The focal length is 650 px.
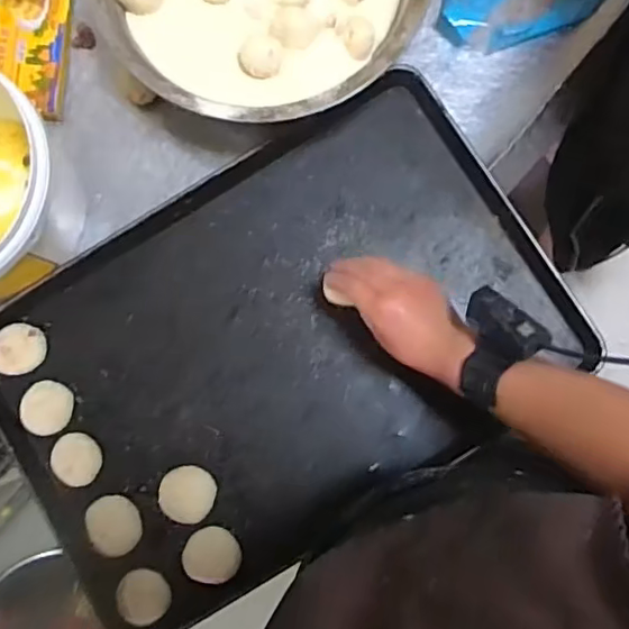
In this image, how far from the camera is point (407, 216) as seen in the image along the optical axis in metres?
0.727

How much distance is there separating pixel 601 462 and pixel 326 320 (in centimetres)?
33.8

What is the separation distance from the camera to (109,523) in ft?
2.284

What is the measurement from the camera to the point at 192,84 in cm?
70.7

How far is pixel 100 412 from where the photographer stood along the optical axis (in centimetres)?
71.6

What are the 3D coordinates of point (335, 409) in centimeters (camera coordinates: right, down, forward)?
(2.2, 10.2, 69.5)

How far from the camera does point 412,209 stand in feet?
2.382

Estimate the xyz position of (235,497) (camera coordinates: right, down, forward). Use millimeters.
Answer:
(-85, 196, 697)

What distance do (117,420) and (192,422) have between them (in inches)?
3.31

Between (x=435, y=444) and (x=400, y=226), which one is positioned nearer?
(x=435, y=444)

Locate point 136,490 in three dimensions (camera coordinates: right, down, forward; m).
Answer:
(-0.194, 0.191, 0.705)

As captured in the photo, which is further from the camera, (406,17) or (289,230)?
(289,230)

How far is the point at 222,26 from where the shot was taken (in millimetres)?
711

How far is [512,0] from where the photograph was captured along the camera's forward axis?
2.486ft

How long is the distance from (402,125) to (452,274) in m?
0.178

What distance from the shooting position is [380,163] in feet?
2.391

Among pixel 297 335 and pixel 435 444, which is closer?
pixel 435 444

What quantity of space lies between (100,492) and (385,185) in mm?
460

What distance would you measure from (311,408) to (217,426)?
10.5 cm

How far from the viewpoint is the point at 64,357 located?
72.1cm

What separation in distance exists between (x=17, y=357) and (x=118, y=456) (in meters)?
0.155
